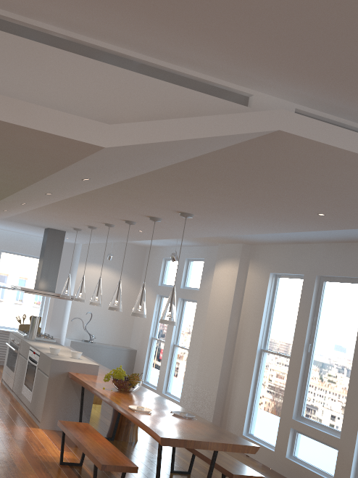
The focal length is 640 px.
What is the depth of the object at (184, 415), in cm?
603.0
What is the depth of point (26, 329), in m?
10.30
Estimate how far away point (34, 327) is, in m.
9.39
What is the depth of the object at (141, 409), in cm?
592.8
